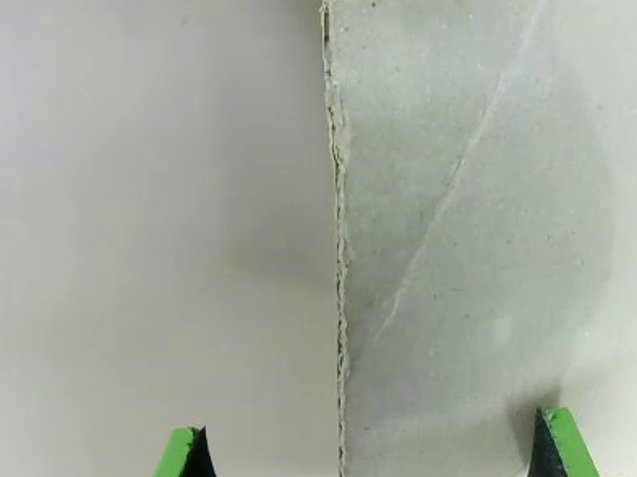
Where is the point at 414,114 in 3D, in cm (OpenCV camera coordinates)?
(1.8, -2.4, 10.9)

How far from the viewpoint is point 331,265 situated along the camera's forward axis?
0.270 m

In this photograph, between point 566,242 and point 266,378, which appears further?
point 266,378

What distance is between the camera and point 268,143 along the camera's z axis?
0.838 feet

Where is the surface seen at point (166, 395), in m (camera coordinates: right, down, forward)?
(-0.081, 0.083, 0.298)

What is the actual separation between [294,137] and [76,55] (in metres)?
0.109

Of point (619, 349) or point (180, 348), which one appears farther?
point (180, 348)

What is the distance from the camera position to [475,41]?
0.107 meters

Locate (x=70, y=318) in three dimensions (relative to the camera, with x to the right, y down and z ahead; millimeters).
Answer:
(-130, 41, 288)

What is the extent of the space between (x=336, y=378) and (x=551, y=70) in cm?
21.0

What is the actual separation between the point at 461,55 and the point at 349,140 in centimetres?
2.7

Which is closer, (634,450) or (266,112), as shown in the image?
(634,450)

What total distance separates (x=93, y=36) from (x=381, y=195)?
0.637ft

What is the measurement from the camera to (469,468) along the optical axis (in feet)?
0.438

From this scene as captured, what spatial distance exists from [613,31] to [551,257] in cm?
5.2

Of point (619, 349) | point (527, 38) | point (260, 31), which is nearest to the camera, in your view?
point (527, 38)

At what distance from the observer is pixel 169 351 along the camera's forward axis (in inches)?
11.39

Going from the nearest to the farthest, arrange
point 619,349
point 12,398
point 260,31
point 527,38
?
point 527,38 < point 619,349 < point 260,31 < point 12,398

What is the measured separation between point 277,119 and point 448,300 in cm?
15.3

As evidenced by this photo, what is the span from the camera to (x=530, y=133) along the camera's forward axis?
0.113 metres

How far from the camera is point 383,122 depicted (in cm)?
10.9

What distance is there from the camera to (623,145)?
0.387ft

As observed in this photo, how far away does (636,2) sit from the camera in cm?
11.1
